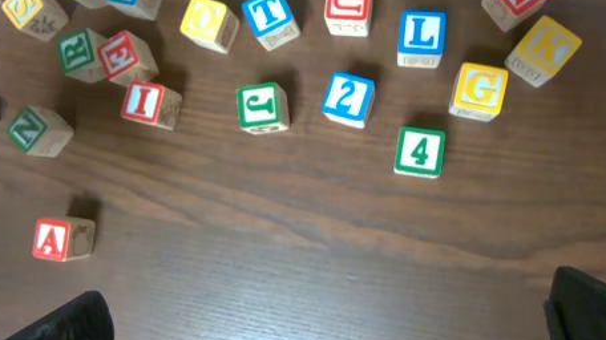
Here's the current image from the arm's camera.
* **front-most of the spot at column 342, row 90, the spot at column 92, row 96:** The spot at column 342, row 90.
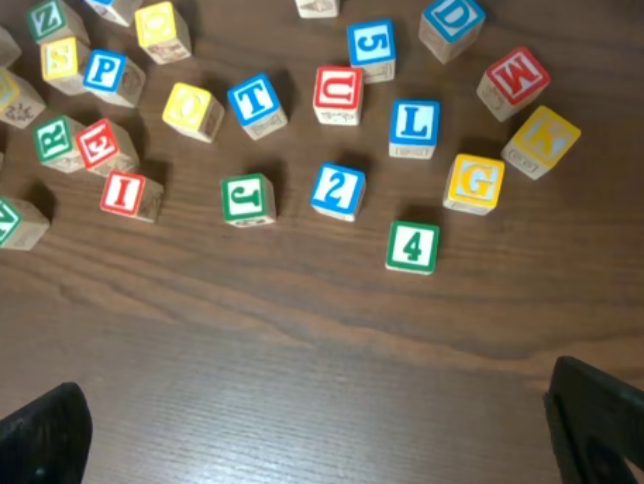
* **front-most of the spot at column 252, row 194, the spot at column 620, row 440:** The spot at column 620, row 440.
